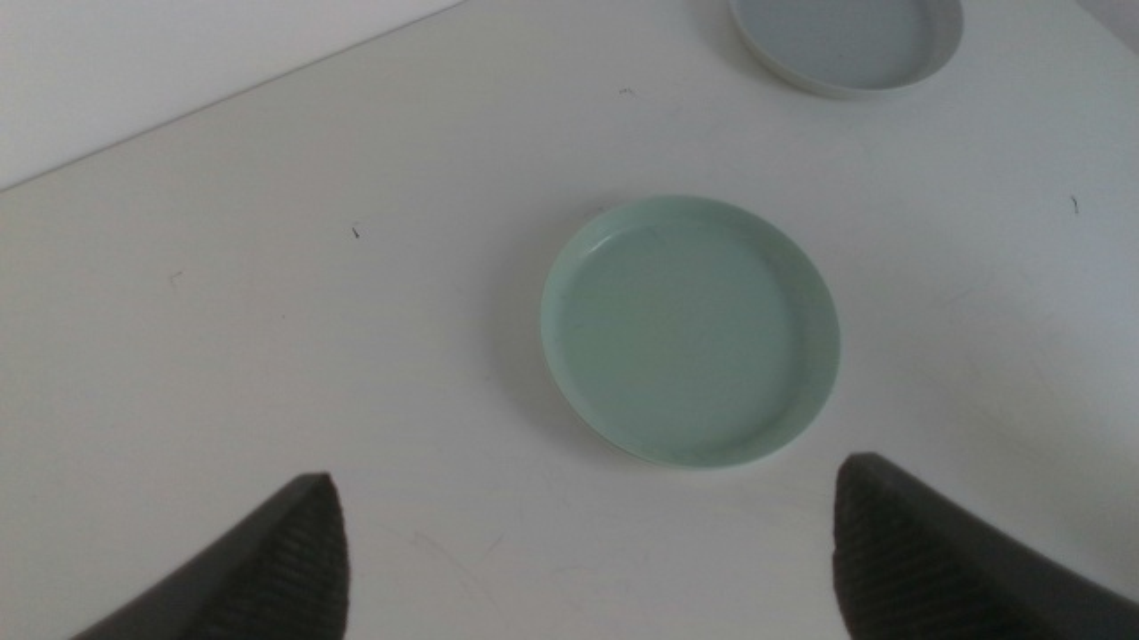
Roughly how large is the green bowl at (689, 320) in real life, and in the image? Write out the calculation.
Physical size ≈ 18.6 cm
Opposite edges: (541, 331), (837, 331)
Apparent size = 837 - 541 = 296 px
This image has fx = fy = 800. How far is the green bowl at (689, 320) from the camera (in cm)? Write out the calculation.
Depth = focal length * physical size / apparent size = 800 * 18.6 / 296 = 50.3 cm
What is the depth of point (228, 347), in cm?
49.8
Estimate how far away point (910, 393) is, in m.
0.518
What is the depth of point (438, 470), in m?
0.468
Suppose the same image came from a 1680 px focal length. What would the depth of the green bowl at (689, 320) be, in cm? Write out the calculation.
Depth = focal length * physical size / apparent size = 1680 * 18.6 / 296 = 105.6 cm
